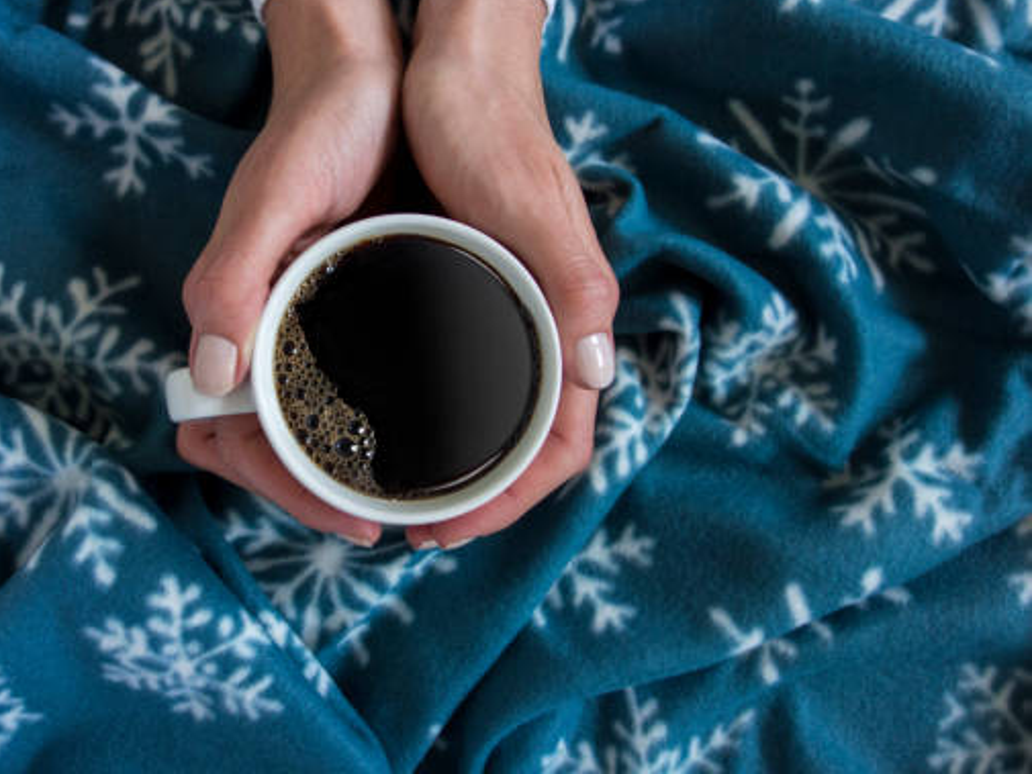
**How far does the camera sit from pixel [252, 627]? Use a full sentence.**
The range from the camera to pixel [252, 627] is 40.7 centimetres.

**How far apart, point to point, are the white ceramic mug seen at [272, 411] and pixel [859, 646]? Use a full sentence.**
From the white ceramic mug seen at [272, 411] to pixel [859, 646] it is 22.8 centimetres.

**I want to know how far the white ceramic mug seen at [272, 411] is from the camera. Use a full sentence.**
From the lens, the white ceramic mug seen at [272, 411] is about 34.4 centimetres away.

